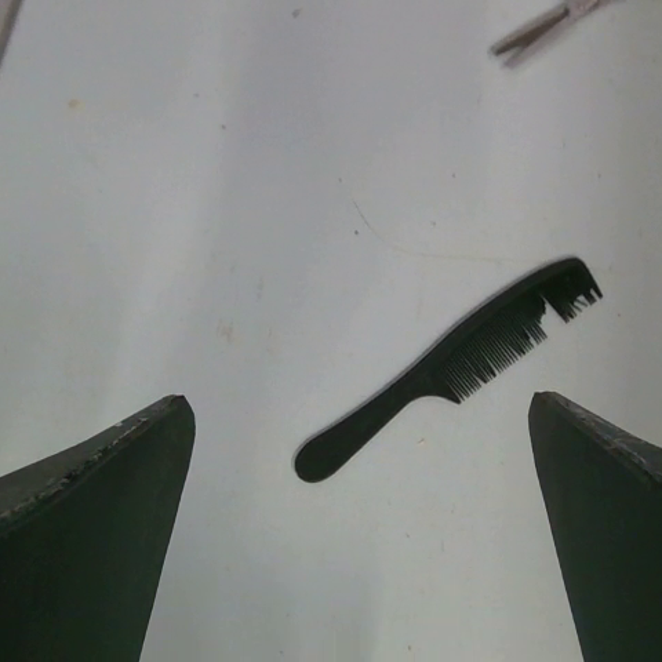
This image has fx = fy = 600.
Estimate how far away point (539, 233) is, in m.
0.36
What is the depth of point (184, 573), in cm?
30.1
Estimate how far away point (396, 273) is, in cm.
34.5
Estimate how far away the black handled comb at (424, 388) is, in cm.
34.8
